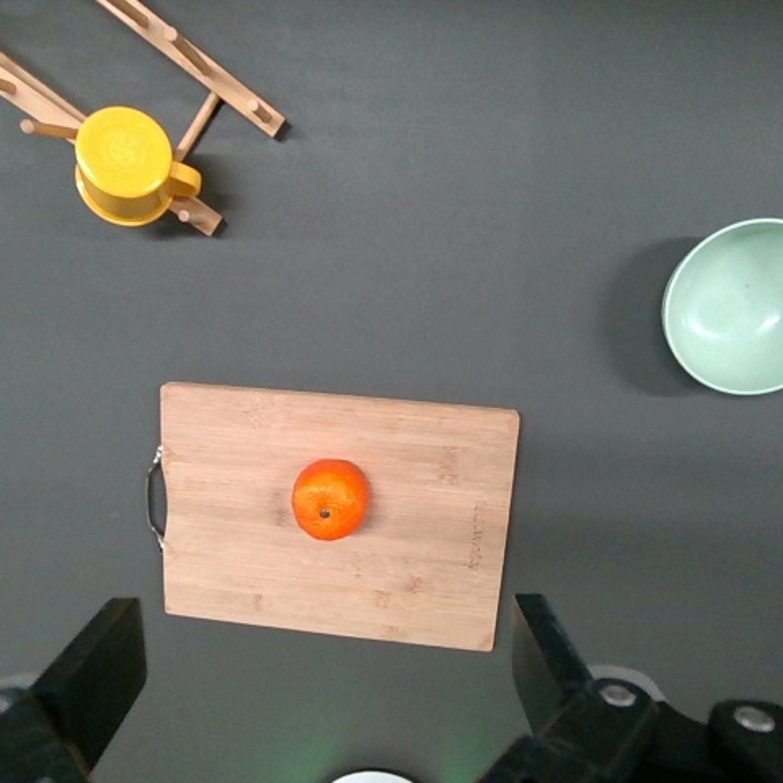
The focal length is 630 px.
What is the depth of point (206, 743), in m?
0.68
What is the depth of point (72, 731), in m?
0.12
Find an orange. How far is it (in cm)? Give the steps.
Position in the image: (330, 488)
Edges: (331, 459), (331, 539)
Apparent size = 539 - 459 = 80 px
Real size ~ 6.9 cm
Depth = focal length * real size / apparent size = 630 * 6.9 / 80 = 54.3 cm
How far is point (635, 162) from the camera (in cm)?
51.9
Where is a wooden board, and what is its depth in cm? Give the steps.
Position in the image: (415, 578)
Edges: (167, 500), (507, 531)
Apparent size = sqrt((507 - 167)**2 + (531 - 500)**2) = 341 px
Real size ~ 32.6 cm
Depth = focal length * real size / apparent size = 630 * 32.6 / 341 = 60.2 cm
